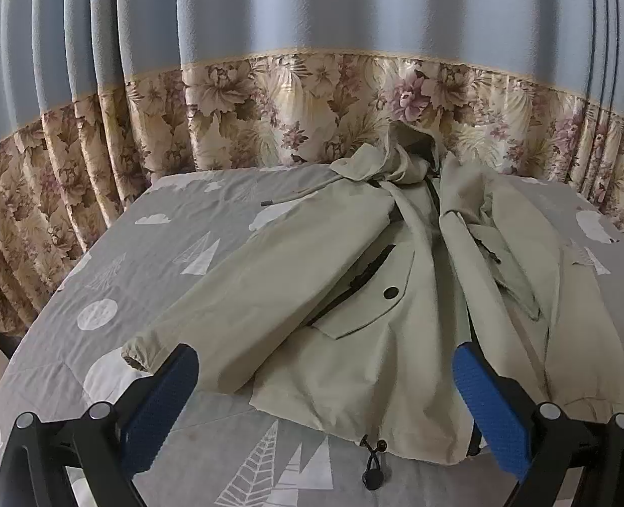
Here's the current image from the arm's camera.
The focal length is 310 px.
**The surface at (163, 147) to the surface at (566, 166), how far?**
1.028 m

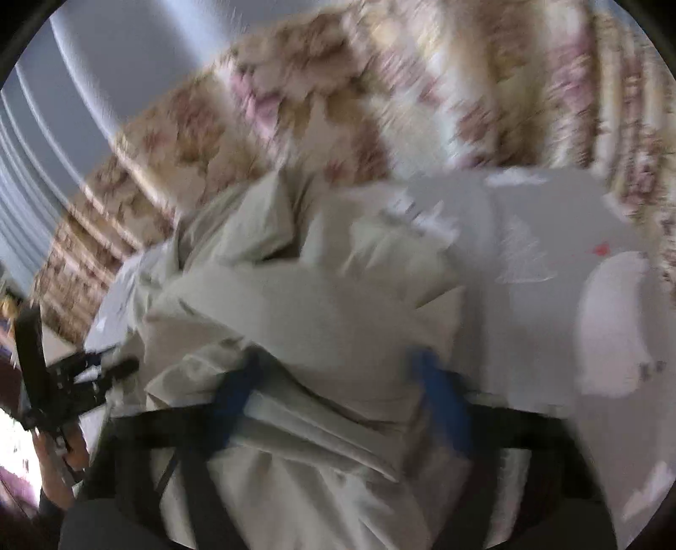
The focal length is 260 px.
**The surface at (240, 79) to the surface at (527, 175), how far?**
0.371 m

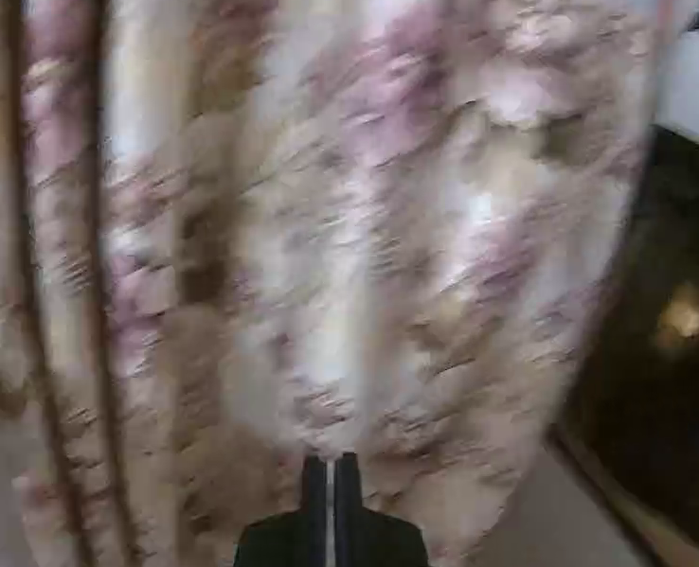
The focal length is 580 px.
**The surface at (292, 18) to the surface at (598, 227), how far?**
0.346 m

